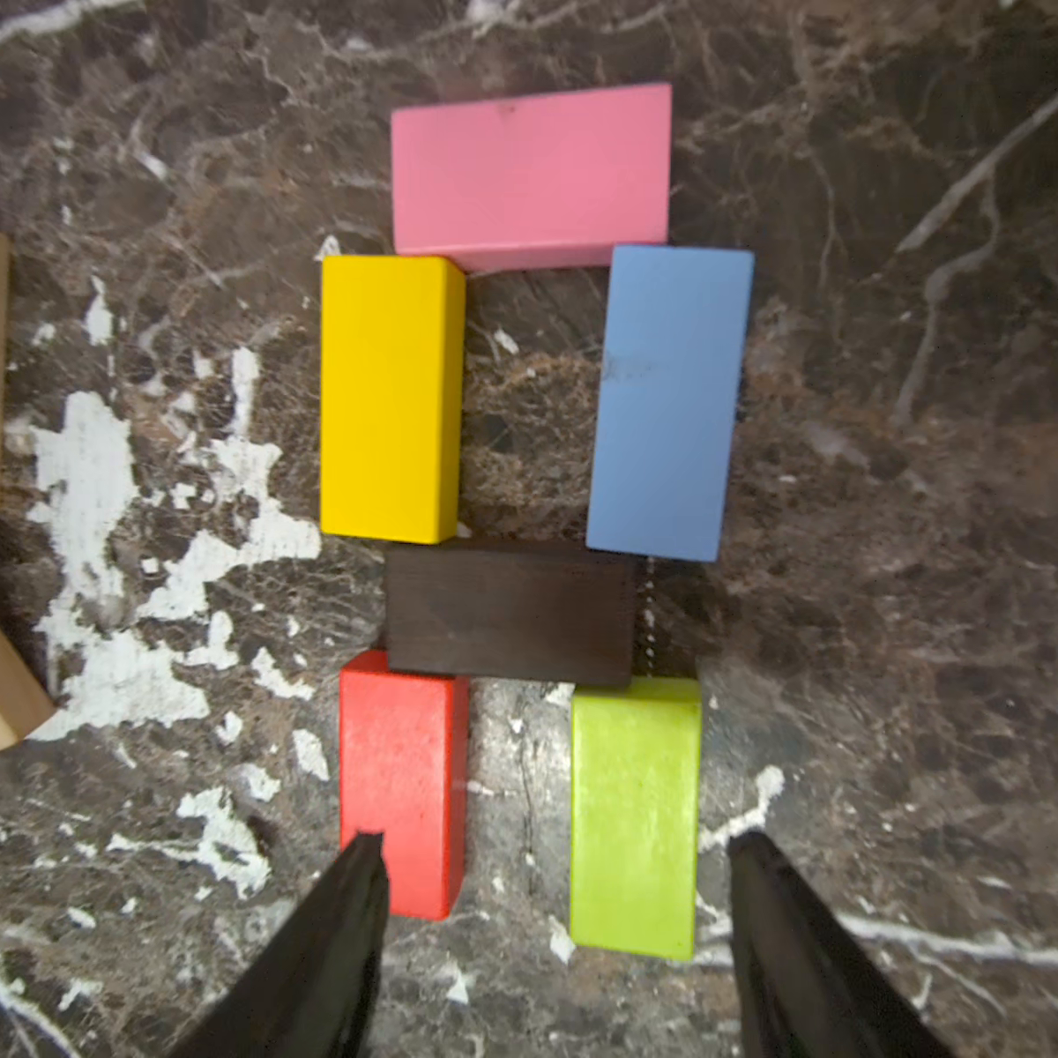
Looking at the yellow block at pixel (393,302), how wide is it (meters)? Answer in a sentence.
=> I'd say 0.032 m.
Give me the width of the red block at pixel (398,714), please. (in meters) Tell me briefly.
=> Around 0.032 m across.
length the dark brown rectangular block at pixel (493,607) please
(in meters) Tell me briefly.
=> About 0.059 m, I think.
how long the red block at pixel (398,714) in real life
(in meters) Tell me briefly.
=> Looks like 0.060 m.
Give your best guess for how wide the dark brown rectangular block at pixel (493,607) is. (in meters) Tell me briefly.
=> Maybe 0.030 m.
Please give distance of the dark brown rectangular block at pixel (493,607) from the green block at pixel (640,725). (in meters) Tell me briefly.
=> 0.042 m
